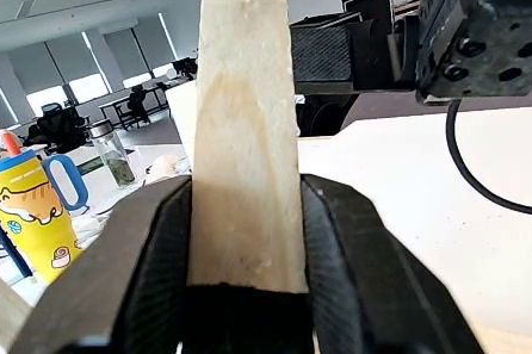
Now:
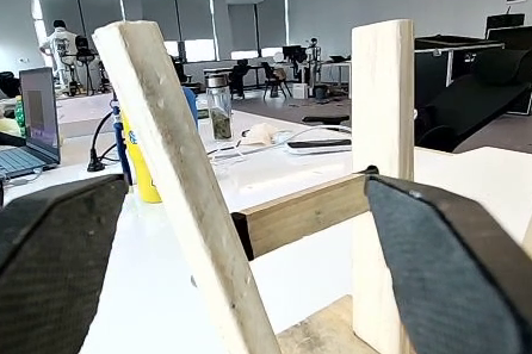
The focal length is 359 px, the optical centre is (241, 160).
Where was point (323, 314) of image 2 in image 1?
hidden
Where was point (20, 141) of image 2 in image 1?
out of view
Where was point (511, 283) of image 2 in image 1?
on the gripper
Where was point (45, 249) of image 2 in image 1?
on the gripper
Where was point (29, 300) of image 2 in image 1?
on the gripper
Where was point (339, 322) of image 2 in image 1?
out of view
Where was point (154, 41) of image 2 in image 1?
out of view
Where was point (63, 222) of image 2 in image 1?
on the gripper
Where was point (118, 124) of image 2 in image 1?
out of view
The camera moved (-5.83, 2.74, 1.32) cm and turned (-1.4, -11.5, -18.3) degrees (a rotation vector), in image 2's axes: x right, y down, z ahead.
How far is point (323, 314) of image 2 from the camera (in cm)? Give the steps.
Match in image 1: hidden, so can't triangulate
Depth ≈ 27.6 cm
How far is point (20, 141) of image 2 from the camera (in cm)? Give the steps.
Match in image 1: out of view, so can't triangulate
Depth ≈ 117.8 cm
